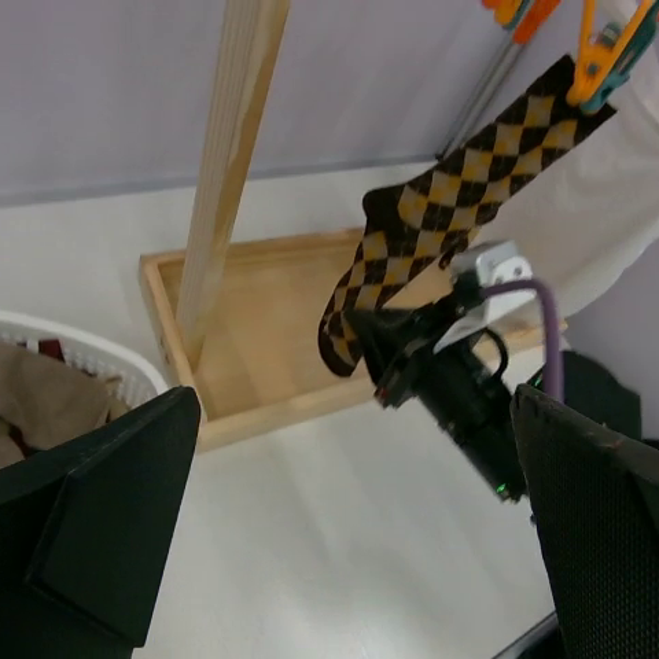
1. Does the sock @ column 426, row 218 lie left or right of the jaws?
right
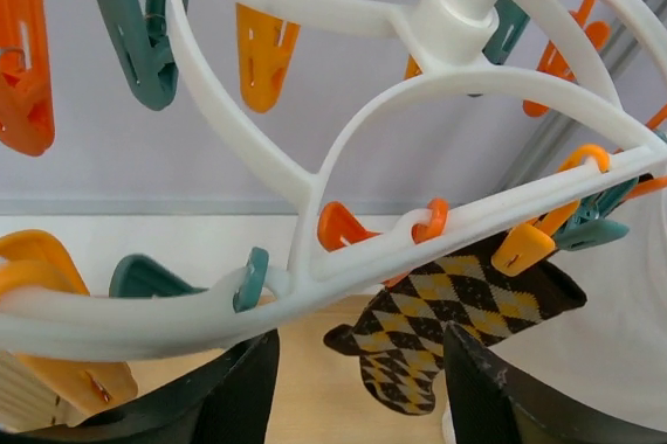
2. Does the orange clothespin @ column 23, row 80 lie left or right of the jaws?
left
